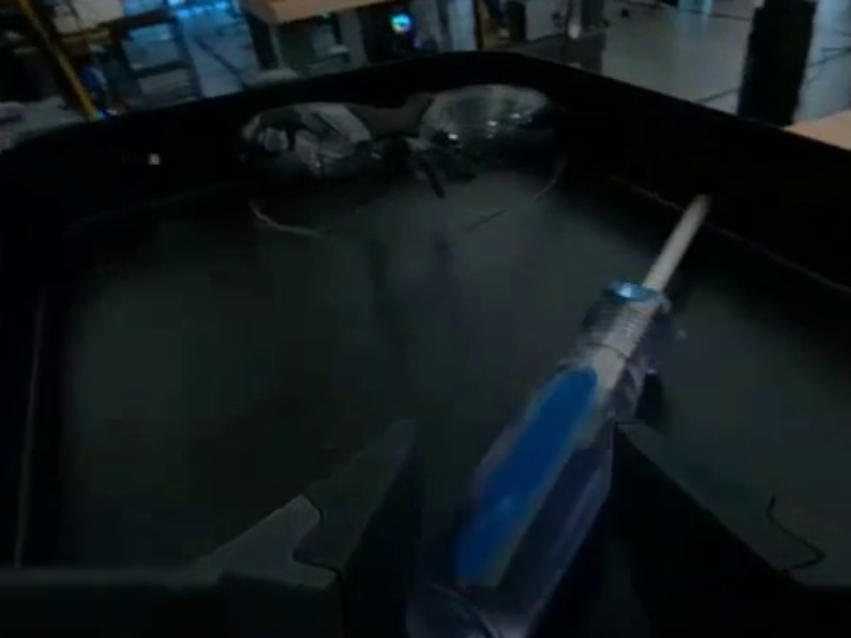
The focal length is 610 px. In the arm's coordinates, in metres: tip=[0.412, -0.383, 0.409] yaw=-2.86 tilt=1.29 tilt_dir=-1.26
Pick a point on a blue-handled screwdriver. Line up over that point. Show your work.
Blue-handled screwdriver: at (535, 476)
Going straight down, the gripper lands at: (515, 466)
Gap right in the image ~ 0.004 m
Gap up in the image ~ -0.002 m
Image right, in the arm's axes = (cos(yaw), sin(yaw)) = (cos(-2.86), sin(-2.86)) = (-0.961, -0.278)
Image up, in the arm's axes = (-sin(yaw), cos(yaw)) = (0.278, -0.961)
Move = gap right * image right + gap up * image up = 0.004 * (-0.961, -0.278) + (-0.002) * (0.278, -0.961) = (-0.004, 0.001) m
Goal = tip + move = (0.412, -0.383) + (-0.004, 0.001) = (0.408, -0.382) m
Distance to move = sqrt((-0.004)**2 + 0.001**2) = 0.004 m
Lined up to begin with (within 0.02 m)? 0.004 < 0.02, so yes
